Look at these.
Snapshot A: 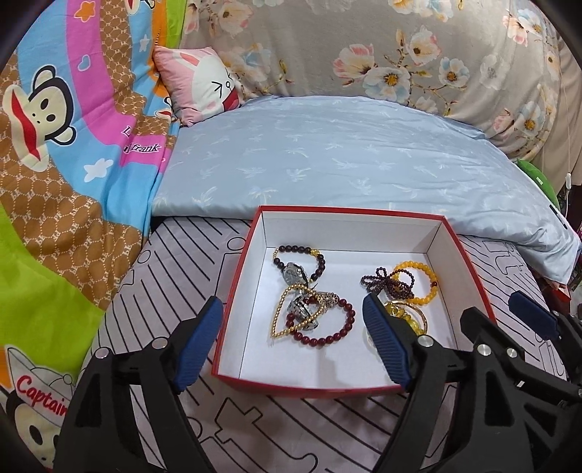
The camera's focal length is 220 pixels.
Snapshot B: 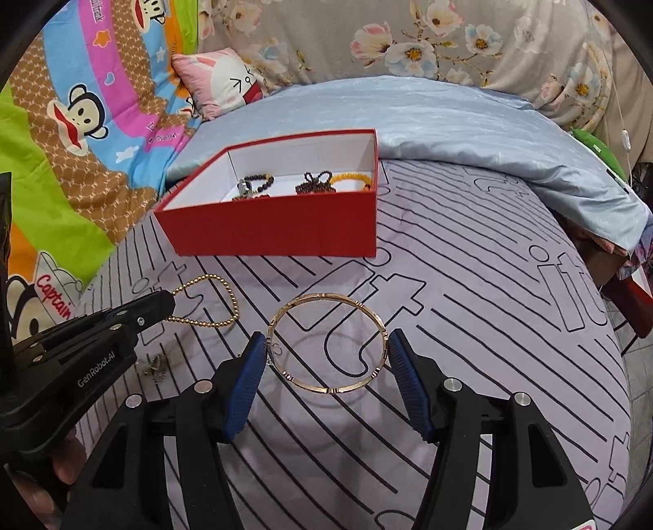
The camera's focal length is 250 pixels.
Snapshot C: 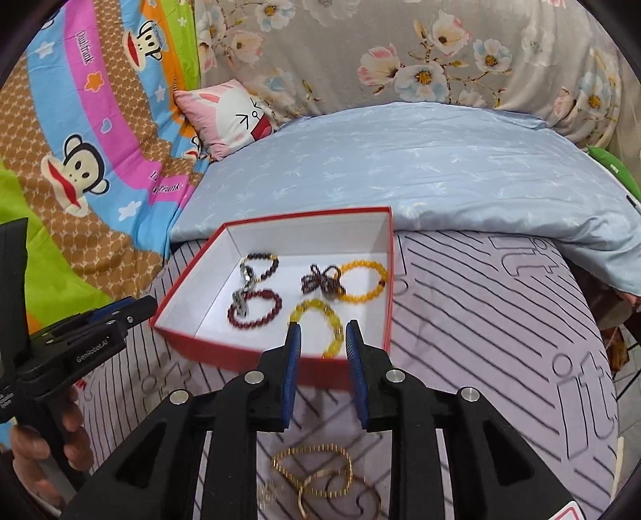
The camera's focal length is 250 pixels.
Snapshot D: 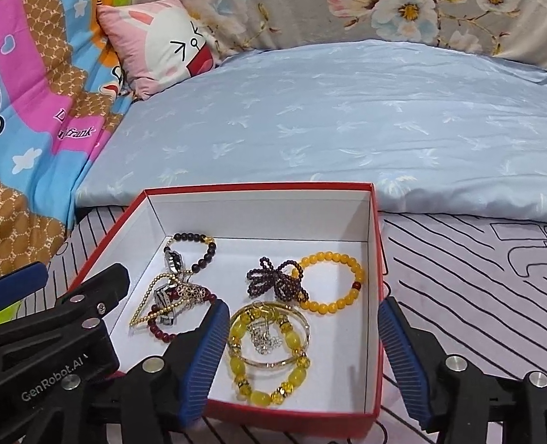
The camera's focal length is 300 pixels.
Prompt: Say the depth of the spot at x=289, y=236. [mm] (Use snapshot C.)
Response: 323 mm.

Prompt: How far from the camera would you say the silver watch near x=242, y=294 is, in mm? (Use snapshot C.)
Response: 296 mm.

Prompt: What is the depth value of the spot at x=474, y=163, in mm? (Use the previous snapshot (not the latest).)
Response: 392 mm.

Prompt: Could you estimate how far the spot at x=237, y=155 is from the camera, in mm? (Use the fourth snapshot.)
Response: 379 mm.

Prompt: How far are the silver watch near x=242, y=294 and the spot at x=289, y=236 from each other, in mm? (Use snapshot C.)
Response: 96 mm.

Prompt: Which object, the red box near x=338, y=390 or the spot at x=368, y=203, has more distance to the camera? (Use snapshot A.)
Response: The spot at x=368, y=203.

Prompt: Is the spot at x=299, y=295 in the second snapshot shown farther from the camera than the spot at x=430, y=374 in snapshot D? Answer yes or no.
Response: Yes.

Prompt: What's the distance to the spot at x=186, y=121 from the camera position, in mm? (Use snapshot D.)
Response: 517 mm.

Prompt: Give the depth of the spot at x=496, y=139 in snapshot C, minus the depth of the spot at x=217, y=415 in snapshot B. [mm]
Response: 431 mm.

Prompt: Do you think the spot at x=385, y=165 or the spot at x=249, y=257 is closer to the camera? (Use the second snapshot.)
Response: The spot at x=249, y=257.

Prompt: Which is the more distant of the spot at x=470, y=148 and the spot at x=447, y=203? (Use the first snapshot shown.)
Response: The spot at x=470, y=148.

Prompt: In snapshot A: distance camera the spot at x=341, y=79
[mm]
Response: 790 mm.

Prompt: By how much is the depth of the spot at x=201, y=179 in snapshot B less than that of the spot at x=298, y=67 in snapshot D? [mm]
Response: 444 mm.

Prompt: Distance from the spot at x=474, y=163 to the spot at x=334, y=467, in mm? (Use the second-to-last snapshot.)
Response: 527 mm.

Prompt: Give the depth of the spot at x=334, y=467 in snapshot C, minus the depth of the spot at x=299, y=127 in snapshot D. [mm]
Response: -279 mm.

